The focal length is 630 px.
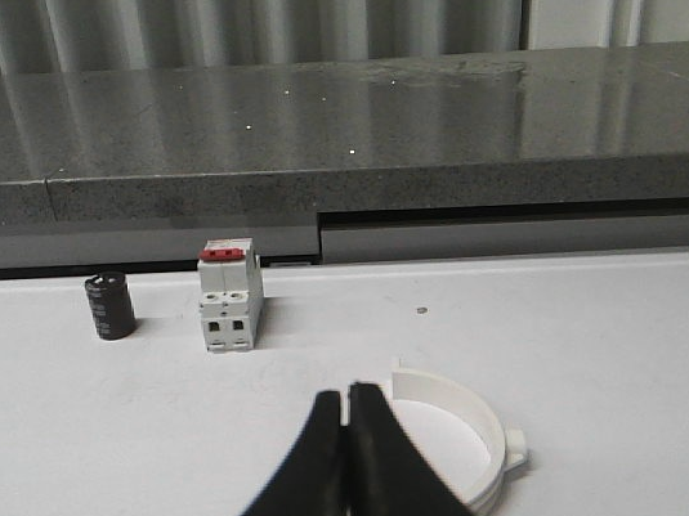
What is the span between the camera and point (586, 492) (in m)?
0.337

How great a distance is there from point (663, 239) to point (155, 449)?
47.8 centimetres

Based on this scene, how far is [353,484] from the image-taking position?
0.312ft

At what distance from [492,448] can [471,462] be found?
0.046 feet

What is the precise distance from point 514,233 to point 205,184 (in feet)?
0.932

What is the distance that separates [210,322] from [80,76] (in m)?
0.756

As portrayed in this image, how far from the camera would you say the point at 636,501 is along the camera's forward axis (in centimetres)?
33.0

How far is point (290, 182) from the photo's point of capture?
0.550 meters

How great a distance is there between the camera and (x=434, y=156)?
1.855 ft

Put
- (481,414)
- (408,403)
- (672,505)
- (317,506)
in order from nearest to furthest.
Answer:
(317,506), (672,505), (481,414), (408,403)

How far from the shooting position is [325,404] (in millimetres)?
106

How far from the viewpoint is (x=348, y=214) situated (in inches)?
24.00

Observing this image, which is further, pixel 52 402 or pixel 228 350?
pixel 228 350

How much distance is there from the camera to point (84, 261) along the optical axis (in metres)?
0.594

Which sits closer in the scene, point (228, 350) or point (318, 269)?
point (228, 350)

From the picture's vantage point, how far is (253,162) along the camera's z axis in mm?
575

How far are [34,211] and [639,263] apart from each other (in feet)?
1.757

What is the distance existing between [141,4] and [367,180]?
69.9 centimetres

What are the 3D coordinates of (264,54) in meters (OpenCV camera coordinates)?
(-0.138, -0.352, 1.104)

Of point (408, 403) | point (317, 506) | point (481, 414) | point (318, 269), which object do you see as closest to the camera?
point (317, 506)

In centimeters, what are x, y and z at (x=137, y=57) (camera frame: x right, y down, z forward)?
(-35.2, -34.1, 108.5)

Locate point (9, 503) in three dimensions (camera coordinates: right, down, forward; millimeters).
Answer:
(-183, 135, 349)

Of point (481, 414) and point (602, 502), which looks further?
point (481, 414)
